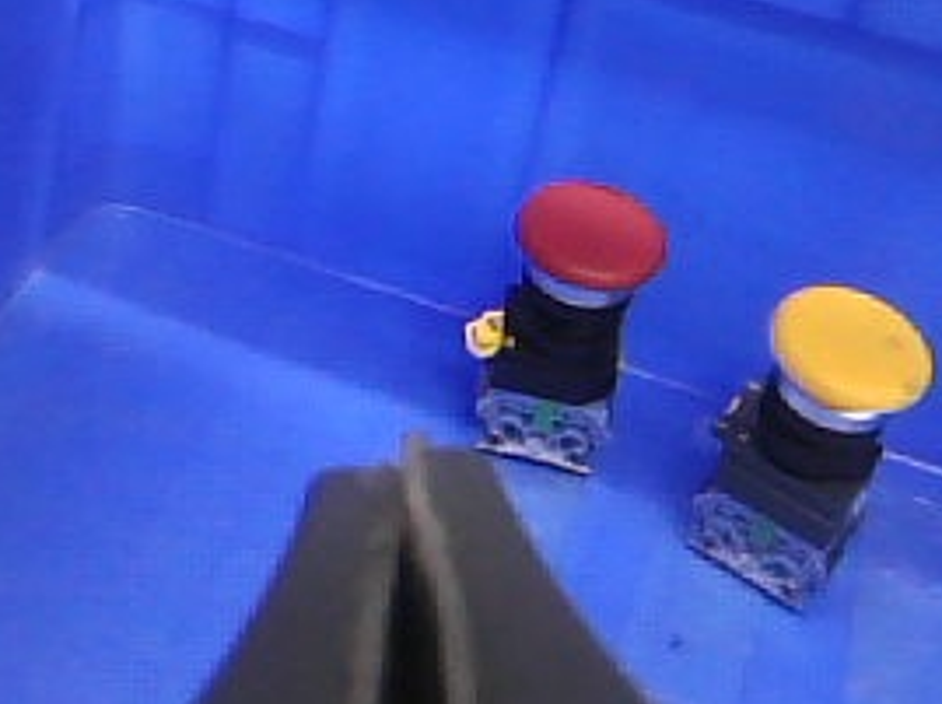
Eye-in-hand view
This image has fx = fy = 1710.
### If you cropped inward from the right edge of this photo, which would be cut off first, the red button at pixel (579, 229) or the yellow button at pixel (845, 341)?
the yellow button

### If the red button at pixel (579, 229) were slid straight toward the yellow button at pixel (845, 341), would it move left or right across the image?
right

